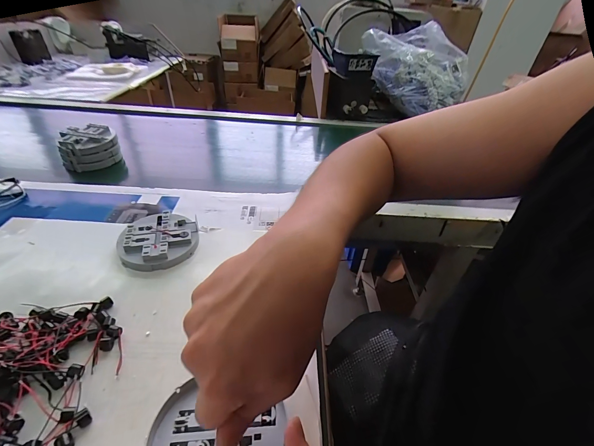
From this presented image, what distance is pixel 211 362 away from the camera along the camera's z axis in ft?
0.54

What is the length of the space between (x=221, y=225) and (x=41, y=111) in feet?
2.65

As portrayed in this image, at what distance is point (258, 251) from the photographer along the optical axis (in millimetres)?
192

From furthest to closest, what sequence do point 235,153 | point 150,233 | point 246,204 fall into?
1. point 235,153
2. point 246,204
3. point 150,233

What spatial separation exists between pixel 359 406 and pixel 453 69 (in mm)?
955

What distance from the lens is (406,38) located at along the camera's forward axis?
1.00 m

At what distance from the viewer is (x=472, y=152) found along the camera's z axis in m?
0.32

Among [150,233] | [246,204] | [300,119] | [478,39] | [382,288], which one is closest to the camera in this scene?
[150,233]

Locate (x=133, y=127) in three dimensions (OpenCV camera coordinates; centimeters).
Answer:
(-49.1, -28.9, 88.2)

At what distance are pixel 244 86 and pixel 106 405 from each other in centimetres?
242.5

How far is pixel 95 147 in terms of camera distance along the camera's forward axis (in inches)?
22.50

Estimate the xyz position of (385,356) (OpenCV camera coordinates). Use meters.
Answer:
(0.119, 0.181, 0.396)

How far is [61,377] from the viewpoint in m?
0.27

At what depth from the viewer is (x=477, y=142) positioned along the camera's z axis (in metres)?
0.32

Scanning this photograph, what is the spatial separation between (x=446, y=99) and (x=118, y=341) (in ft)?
3.22

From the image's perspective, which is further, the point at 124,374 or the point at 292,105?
the point at 292,105

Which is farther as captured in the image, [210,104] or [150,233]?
[210,104]

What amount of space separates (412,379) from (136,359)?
1.057 feet

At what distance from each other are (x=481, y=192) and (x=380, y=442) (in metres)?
0.31

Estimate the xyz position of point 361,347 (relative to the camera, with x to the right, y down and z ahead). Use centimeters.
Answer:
(9.1, 17.5, 41.2)

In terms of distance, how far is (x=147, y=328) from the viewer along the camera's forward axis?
0.32 m

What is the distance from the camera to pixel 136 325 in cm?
31.8

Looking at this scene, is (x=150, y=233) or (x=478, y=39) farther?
(x=478, y=39)
